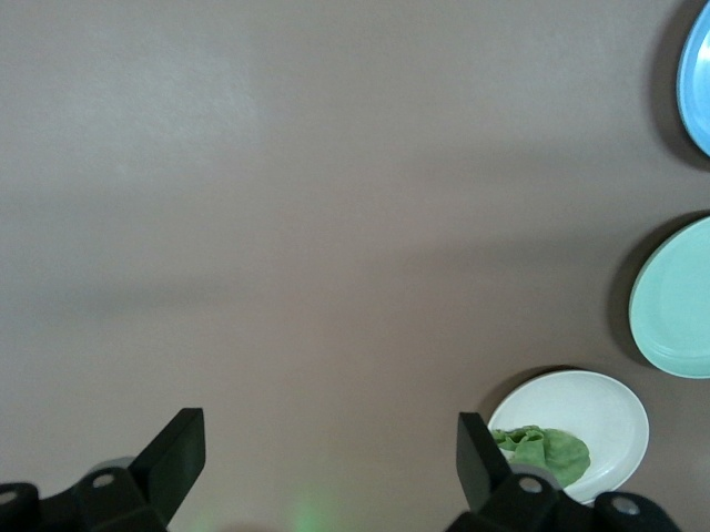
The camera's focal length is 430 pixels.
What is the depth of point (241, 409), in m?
0.53
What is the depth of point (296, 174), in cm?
43.7
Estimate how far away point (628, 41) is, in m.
0.40
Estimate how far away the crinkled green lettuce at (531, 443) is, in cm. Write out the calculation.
Real size ≈ 12.1 cm
Opposite edges: (501, 430), (585, 469)
Size in the image = √((585 - 501)² + (469 - 430)²) = 93 px
Depth = focal length × real size / size in the image = 430 × 12.1 / 93 = 55.9 cm
